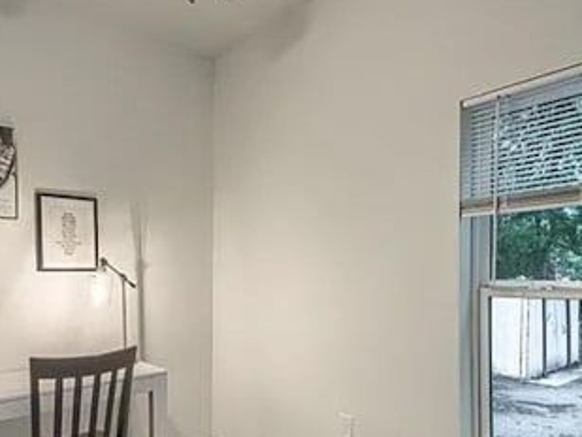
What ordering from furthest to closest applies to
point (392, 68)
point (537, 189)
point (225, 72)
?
point (225, 72)
point (392, 68)
point (537, 189)

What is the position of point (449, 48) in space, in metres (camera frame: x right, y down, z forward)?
(0.63, -0.69, 2.20)

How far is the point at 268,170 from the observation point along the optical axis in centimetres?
301

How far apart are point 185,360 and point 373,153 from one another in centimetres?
177

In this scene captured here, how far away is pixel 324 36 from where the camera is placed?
2.72 meters

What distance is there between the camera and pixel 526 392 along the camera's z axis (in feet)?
6.78

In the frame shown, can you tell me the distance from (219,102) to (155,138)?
1.75ft

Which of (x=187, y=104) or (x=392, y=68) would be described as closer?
(x=392, y=68)

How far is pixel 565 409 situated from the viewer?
1957mm

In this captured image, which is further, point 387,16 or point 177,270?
point 177,270

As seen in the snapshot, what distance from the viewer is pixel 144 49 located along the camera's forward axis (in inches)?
123

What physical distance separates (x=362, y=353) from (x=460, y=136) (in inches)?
41.7

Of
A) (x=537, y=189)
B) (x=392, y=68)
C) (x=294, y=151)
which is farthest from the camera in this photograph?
(x=294, y=151)

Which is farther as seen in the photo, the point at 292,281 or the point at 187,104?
the point at 187,104

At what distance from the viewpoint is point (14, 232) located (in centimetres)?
248

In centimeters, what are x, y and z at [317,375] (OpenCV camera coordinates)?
(13, 83, 264)

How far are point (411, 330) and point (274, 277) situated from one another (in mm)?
943

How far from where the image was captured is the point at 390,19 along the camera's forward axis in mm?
2417

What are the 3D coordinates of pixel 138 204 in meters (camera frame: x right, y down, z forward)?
(-0.93, -0.08, 3.02)

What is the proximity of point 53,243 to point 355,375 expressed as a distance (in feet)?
5.58

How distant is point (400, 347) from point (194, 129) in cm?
195

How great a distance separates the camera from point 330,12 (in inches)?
106

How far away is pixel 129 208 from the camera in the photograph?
2.98 metres
